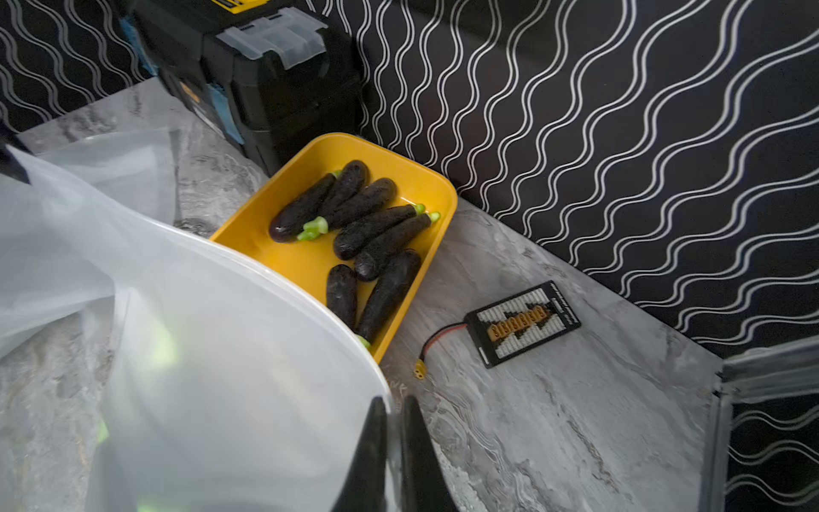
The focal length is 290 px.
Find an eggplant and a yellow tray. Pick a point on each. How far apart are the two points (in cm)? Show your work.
Eggplant: pixel (303, 208), depth ≈ 41.8 cm
Yellow tray: pixel (303, 262), depth ≈ 41.9 cm
Gap in the image plane ≈ 7.2 cm
Depth gap = 41.9 − 41.8 = 0.1 cm
Straight-line distance = √(gap in the image plane² + depth gap²) = √(7.2² + 0.1²) = 7.2 cm
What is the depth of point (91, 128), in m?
0.533
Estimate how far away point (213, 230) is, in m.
0.439
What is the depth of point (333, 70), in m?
0.425
